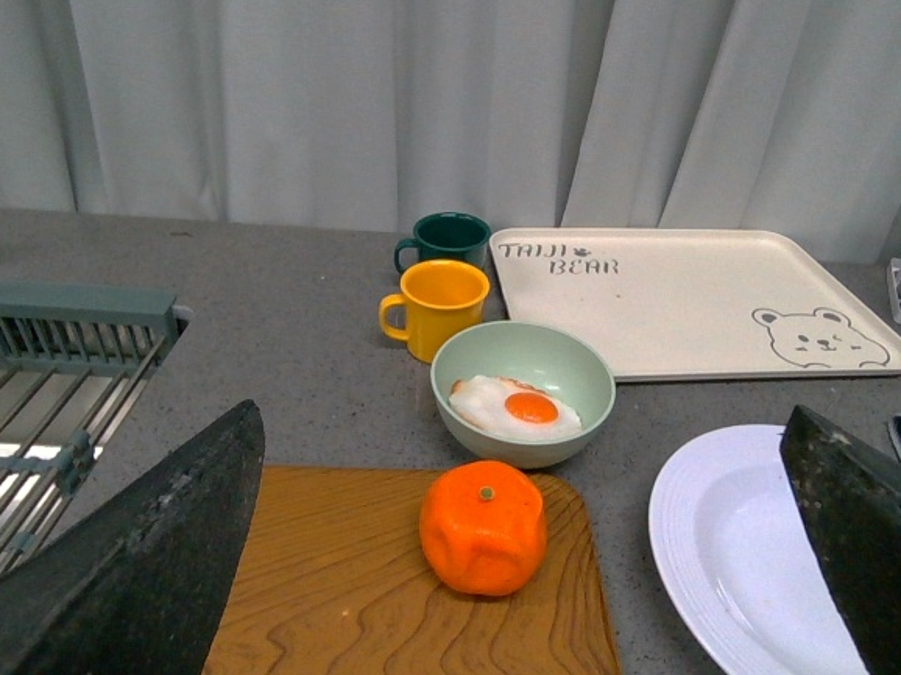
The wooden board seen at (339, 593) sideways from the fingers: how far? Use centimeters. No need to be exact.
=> left 8 cm
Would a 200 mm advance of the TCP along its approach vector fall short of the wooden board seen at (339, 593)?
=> nope
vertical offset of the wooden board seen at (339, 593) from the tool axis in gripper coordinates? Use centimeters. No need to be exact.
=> down 25 cm
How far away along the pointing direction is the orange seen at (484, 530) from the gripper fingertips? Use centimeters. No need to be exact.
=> 15 cm
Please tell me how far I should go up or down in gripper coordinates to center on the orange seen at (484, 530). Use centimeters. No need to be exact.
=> down 20 cm
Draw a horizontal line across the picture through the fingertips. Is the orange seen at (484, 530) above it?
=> nope
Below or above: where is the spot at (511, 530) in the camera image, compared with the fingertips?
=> below
